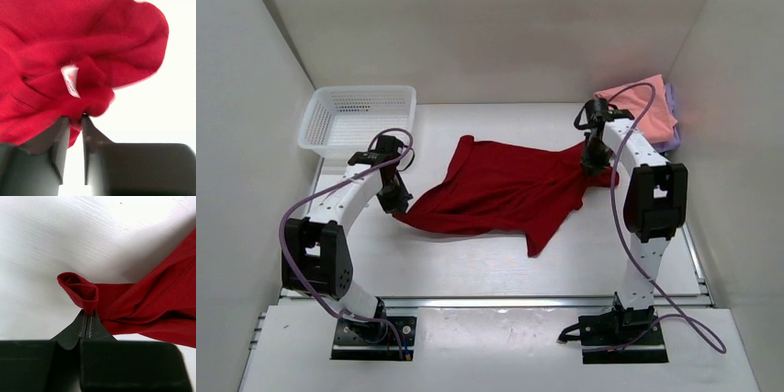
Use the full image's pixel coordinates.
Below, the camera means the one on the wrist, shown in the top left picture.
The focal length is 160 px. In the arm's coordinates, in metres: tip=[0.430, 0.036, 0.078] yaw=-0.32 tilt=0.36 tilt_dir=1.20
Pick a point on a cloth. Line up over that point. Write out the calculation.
Cloth: pixel (33, 53)
Spot straight below the gripper: (76, 88)
Gap right in the picture ≈ -0.040 m
Gap up in the picture ≈ 0.052 m
Picture right, in the arm's axes = (cos(yaw), sin(yaw)) = (cos(-0.32), sin(-0.32)) = (0.949, -0.315)
Picture up, in the arm's axes = (-sin(yaw), cos(yaw)) = (0.315, 0.949)
Move = gap right · picture right + gap up · picture up = -0.040 · (0.949, -0.315) + 0.052 · (0.315, 0.949) = (-0.022, 0.062) m
New position = tip + move = (0.430, 0.036) + (-0.022, 0.062) = (0.408, 0.098) m
Distance to move = √((-0.022)² + 0.062²) = 0.066 m
Lined up already (within 0.02 m)? 0.066 ≥ 0.02, so no
